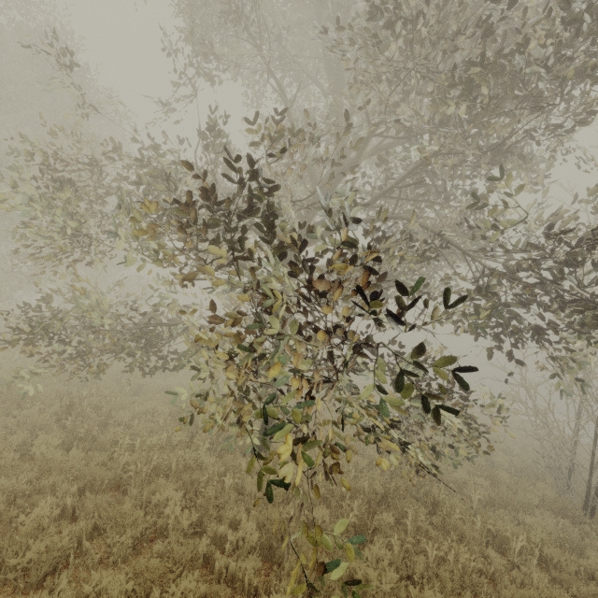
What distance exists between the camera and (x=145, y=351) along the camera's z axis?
8.91 metres

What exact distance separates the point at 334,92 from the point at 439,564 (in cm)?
1225

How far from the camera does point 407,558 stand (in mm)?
5488

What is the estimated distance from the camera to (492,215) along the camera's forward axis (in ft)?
13.0

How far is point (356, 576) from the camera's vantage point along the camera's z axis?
450 cm

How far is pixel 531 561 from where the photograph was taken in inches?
240

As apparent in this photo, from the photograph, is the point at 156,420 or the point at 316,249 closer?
the point at 316,249

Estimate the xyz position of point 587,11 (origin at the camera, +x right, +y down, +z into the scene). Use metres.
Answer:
(3.45, -3.44, 3.58)

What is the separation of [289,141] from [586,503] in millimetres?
12634

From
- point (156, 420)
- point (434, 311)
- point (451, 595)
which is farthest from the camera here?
point (156, 420)

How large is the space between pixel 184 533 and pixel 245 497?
1.44 m

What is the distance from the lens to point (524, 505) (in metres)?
8.51

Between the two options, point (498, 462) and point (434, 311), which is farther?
point (498, 462)

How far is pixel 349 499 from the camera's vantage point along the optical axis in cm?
644

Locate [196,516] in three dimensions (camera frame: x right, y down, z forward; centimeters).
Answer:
(-171, 363, 500)

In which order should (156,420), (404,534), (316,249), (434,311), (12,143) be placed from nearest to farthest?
1. (434,311)
2. (316,249)
3. (404,534)
4. (156,420)
5. (12,143)

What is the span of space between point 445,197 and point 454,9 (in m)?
3.90

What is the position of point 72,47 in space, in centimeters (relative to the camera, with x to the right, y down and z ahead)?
(-985, -1095, 1300)

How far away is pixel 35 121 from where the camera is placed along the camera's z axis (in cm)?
1392

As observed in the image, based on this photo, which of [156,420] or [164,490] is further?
[156,420]

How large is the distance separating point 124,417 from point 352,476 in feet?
20.9

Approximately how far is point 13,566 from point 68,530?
0.62 m

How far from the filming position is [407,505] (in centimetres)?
710
